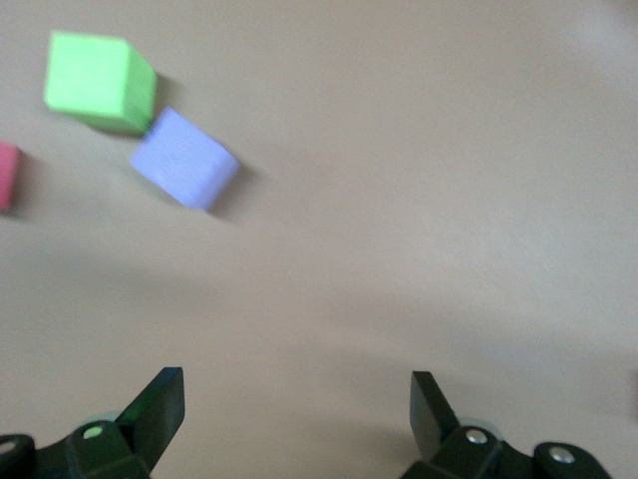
Estimate, in the real 3D scene, the distance from the surface at [236, 257] to the surface at [426, 60]. About 274 mm.
Work out how far the surface at [117, 366] is from the camera's viewpoint. About 381 mm.
What distance is the surface at [353, 415] from the camera at? About 397 mm.
How much is the distance from the surface at [353, 415] to the surface at [143, 88]? About 377 mm.
Which object, the surface at [454, 462] or the surface at [328, 345], has more distance to the camera? The surface at [328, 345].
In three-dimensional space, how far apart are the surface at [328, 345] and the surface at [117, 366]? About 211 mm.
